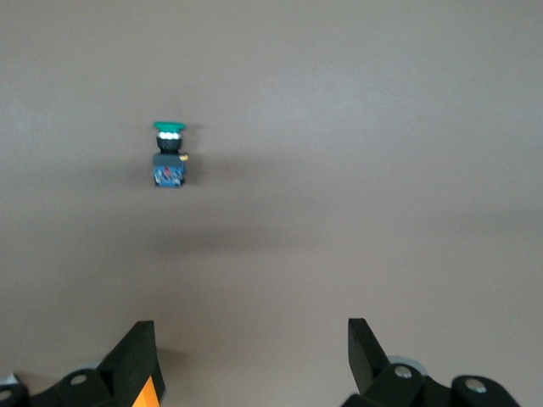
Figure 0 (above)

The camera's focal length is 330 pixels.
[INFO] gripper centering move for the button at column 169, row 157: Left 11.4 cm, up 9.0 cm.
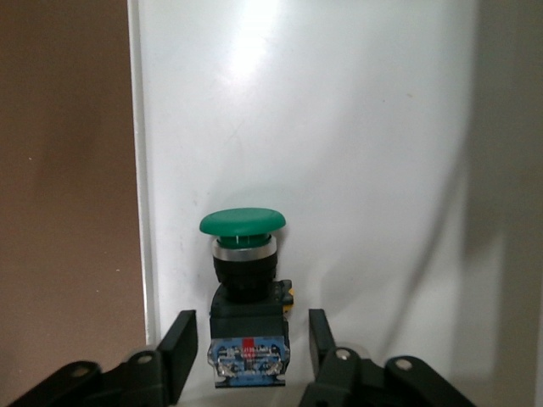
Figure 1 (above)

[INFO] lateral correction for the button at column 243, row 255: Left 0.2 cm.
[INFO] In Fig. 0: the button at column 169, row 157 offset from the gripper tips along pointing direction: 25.0 cm.
